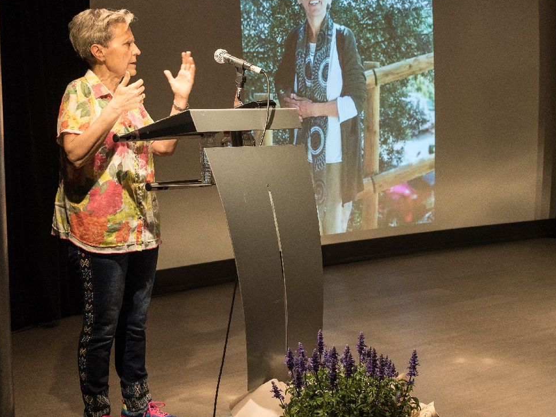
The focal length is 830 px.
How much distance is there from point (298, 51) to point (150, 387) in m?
3.50

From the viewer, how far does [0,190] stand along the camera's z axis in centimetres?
192

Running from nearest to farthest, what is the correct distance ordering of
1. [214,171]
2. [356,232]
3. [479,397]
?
[214,171] < [479,397] < [356,232]

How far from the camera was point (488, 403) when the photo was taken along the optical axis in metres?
3.60

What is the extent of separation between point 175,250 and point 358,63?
2257 mm

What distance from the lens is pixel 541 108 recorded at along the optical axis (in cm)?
861

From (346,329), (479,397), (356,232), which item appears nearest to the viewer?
(479,397)

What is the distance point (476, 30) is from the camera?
7974 mm

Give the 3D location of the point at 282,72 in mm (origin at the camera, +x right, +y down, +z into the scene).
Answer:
(37, -1086, 6631)

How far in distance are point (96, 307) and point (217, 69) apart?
371cm

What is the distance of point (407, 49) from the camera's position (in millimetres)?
7441

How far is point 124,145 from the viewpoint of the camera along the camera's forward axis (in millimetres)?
2957

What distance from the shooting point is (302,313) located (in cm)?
267

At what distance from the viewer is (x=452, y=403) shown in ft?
11.8

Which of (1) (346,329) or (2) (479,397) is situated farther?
(1) (346,329)

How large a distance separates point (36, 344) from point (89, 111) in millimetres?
2435

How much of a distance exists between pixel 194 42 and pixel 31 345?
2.57 metres

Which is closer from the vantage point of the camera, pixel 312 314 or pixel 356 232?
pixel 312 314

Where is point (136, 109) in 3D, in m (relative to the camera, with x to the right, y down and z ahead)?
(-0.50, -0.35, 2.93)

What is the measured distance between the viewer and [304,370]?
8.09 ft

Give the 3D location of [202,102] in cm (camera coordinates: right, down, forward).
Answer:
(-58, -81, 632)

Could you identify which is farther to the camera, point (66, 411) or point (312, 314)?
point (66, 411)

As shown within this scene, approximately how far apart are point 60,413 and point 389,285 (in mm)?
3150
